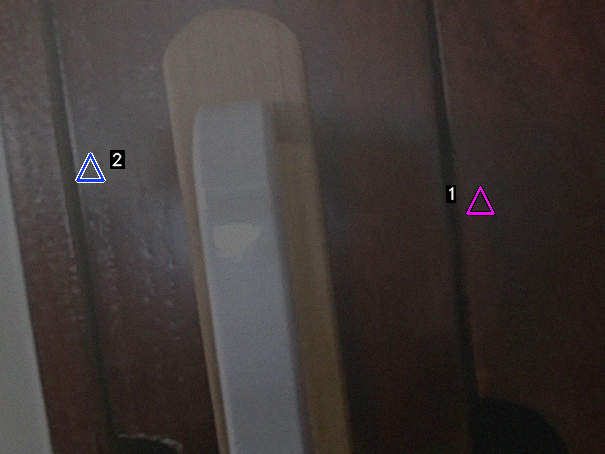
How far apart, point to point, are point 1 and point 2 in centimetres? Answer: Looks like 8.2cm.
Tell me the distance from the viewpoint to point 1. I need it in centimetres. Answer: It's roughly 14.9cm from the lens.
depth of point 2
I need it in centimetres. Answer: 15.4cm, roughly.
